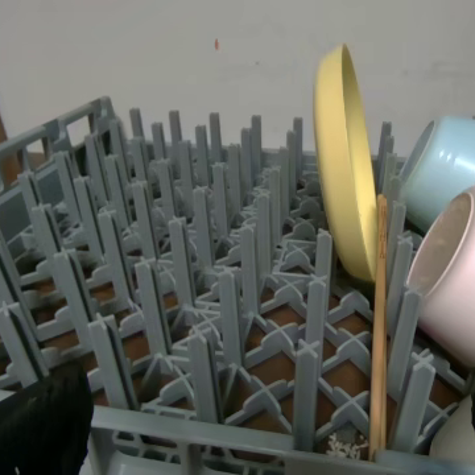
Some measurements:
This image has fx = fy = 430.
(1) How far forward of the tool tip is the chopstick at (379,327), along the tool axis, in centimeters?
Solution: 15.3
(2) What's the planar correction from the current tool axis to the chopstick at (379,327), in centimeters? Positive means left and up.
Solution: [-6.2, -10.2]
